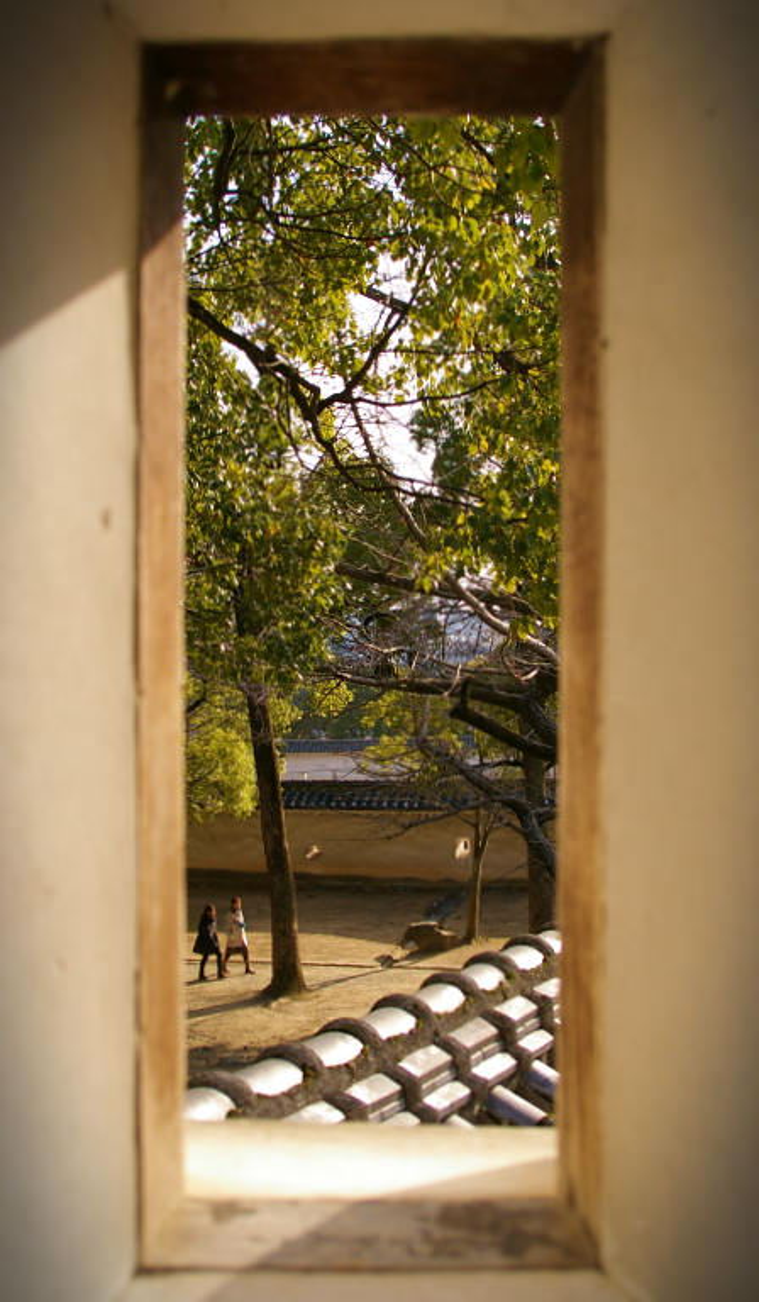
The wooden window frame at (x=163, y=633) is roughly 24.5 cm across.
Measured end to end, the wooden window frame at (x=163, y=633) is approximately 65.0 cm.
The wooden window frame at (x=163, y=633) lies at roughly 75.5 cm from the camera.
